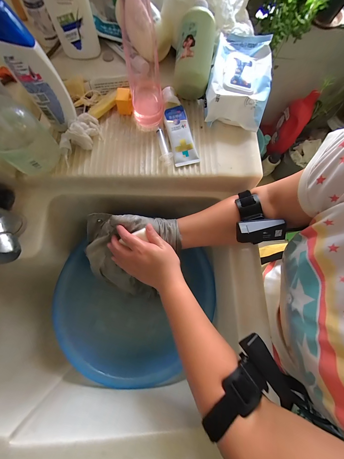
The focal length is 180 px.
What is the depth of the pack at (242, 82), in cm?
36.6
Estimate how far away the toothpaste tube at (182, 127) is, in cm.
35.1
